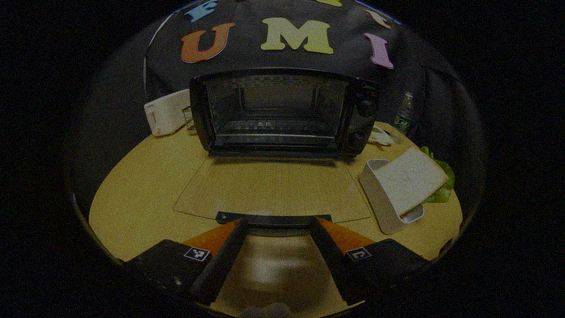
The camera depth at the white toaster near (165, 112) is 12.4 inches.
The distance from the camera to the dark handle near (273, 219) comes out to 6.1 inches.
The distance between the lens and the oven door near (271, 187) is 8.9 inches.
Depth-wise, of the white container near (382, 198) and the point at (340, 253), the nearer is the point at (340, 253).
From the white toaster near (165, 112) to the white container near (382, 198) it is 23.4 inches.
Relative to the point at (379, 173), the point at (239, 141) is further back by 2.5 inches.
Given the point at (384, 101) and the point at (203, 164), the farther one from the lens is the point at (384, 101).
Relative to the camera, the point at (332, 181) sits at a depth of 9.4 inches.
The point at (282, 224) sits 5.9 inches from the camera.
